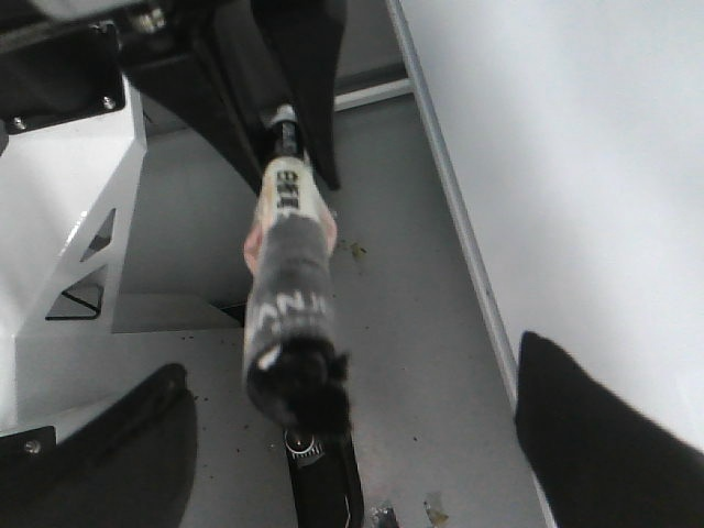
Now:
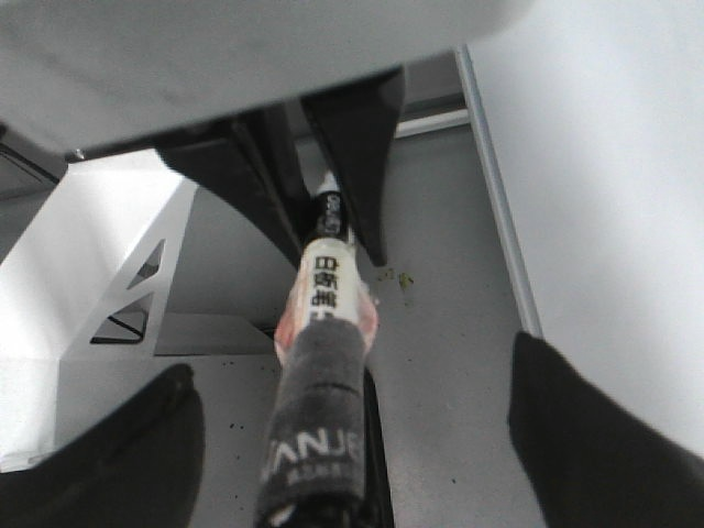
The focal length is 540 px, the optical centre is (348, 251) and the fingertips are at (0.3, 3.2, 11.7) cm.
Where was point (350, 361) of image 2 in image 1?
[316, 247]
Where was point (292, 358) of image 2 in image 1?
[264, 247]
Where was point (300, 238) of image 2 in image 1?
[260, 159]
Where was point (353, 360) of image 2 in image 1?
[318, 246]
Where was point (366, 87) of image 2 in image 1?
[313, 2]
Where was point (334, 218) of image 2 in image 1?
[291, 141]
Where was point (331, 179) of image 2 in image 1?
[284, 110]
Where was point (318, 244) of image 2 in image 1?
[278, 162]
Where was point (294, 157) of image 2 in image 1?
[247, 88]
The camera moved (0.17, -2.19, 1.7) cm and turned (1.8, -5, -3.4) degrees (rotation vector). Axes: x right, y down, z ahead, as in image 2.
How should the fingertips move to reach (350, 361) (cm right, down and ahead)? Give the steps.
Match in image 1: (316, 247)
Lens distortion: small
With the camera's turn undone = (316, 247) rotated by (-1.8, 5, 3.4) degrees = (363, 263)
Shift in y = 263 - 361 = -98 px
Pixels from centre = 263 - 251 = 12 px
Depth = (focal length * move down - pixels from centre * move ahead) / shift = (540 * (-2.19) - 12 * 1.7) / (-98) = (-1182.6 - 20.4) / (-98) = -1203 / (-98) = 12.3 cm
Right of the camera = (x - centre x) * depth / focal length = (350 - 348) * 12.3 / 540 = 0.0 cm
Down from the camera = (y - centre y) * depth / focal length = (361 - 251) * 12.3 / 540 = 2.5 cm
Offset = (right, down, depth) - fingertips = (0.0, 2.5, 12.3) - (0.3, 3.2, 11.7) = (-0.3, -0.7, 0.6) cm
Would the fingertips close on that exact spot? maybe
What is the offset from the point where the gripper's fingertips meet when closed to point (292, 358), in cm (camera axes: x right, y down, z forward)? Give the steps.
Match in image 1: (264, 247)
Lens distortion: small
With the camera's turn undone = (264, 247) rotated by (-1.8, 5, 3.4) degrees = (312, 260)
Shift in y = 260 - 358 = -98 px
Pixels from centre = 260 - 251 = 9 px
Depth = (focal length * move down - pixels from centre * move ahead) / shift = (540 * (-2.19) - 9 * 1.7) / (-98) = (-1182.6 - 15.3) / (-98) = -1197.9 / (-98) = 12.2 cm
Right of the camera = (x - centre x) * depth / focal length = (292 - 348) * 12.2 / 540 = -1.3 cm
Down from the camera = (y - centre y) * depth / focal length = (358 - 251) * 12.2 / 540 = 2.4 cm
Offset = (right, down, depth) - fingertips = (-1.3, 2.4, 12.2) - (0.3, 3.2, 11.7) = (-1.6, -0.8, 0.5) cm
Would the fingertips close on that exact spot? maybe
